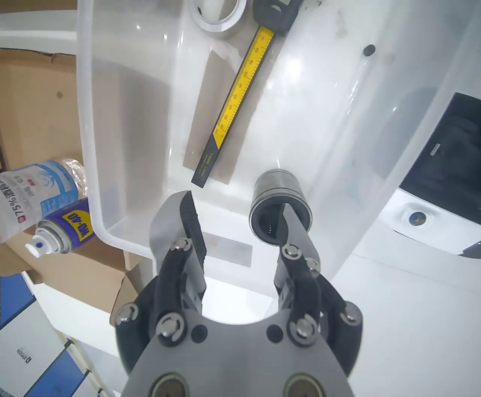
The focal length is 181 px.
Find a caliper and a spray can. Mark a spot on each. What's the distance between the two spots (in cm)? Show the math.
Caliper: pixel (241, 86), depth ~ 16.2 cm
Spray can: pixel (68, 229), depth ~ 16.9 cm
Offset across the image ~ 21.7 cm
Depth offset = 16.9 - 16.2 = 0.7 cm
Total distance = sqrt(offset across the image**2 + depth offset**2) = sqrt(21.7**2 + 0.7**2) = 21.7 cm
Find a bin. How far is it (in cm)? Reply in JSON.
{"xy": [85, 112], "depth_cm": 10.7}
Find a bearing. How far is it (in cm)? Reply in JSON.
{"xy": [275, 188], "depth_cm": 14.8}
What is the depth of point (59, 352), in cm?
278.6
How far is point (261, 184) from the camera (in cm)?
17.5
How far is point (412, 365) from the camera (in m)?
1.029
